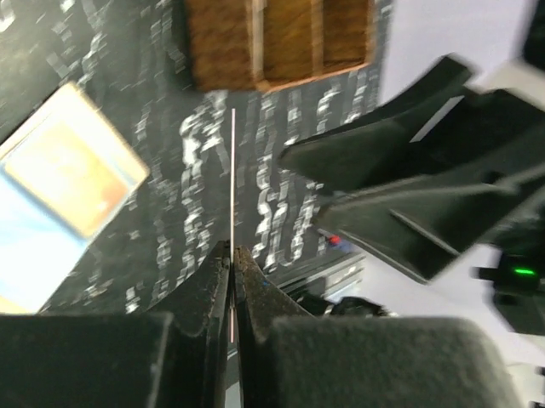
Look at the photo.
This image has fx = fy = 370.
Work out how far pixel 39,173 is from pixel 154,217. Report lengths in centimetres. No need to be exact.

12 cm

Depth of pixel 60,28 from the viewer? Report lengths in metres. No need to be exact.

0.25 m

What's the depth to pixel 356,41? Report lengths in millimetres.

515 mm

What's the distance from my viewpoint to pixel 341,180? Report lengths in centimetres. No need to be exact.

22 cm

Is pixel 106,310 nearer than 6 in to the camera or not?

No

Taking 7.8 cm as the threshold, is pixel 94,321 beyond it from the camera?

No

